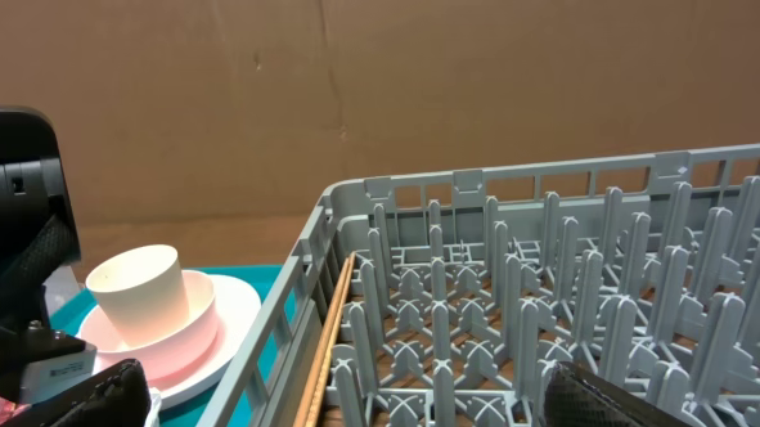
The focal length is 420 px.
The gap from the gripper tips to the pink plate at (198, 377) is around 282 mm.
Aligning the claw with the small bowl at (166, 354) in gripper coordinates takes 147 mm left and 162 mm down.
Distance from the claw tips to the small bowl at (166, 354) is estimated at 291 mm.
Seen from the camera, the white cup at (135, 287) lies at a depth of 334 mm.
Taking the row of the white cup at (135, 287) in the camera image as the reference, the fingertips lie below it.
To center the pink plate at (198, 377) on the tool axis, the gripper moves 119 mm left and 177 mm down.
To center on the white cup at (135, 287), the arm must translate left.
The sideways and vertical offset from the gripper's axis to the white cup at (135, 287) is 169 mm left and 109 mm down.
